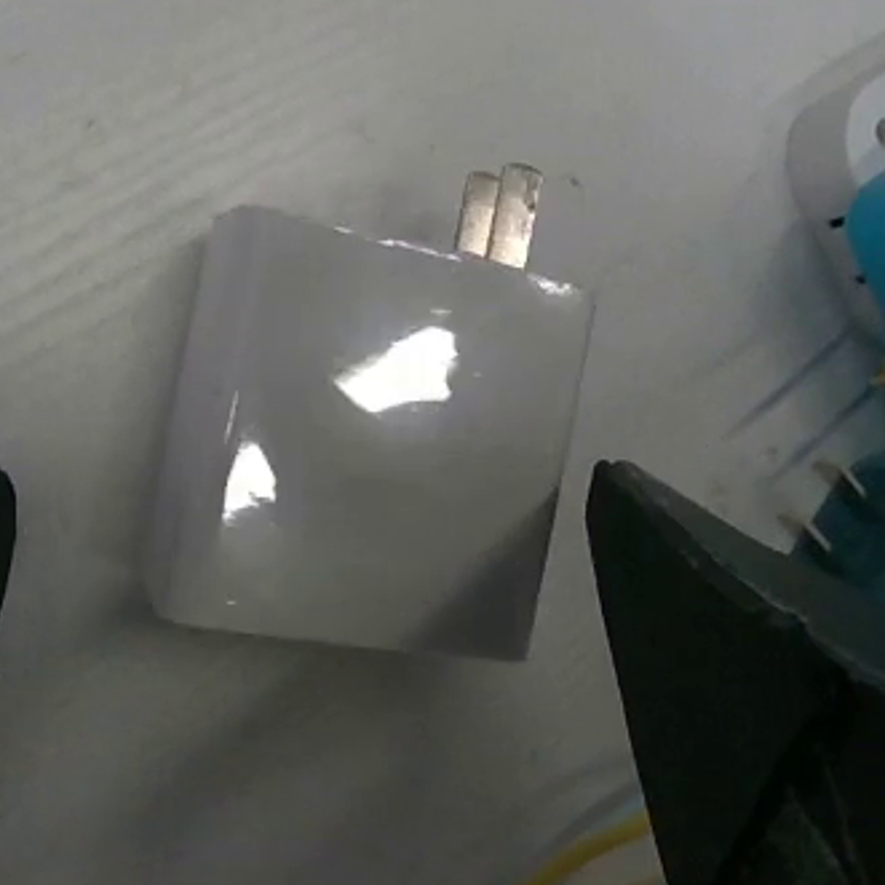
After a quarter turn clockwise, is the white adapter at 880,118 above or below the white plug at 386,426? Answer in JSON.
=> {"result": "below"}
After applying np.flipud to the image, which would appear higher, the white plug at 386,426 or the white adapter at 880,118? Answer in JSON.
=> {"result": "the white plug"}
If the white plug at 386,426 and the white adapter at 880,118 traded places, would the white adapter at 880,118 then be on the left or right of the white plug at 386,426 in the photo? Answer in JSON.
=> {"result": "left"}
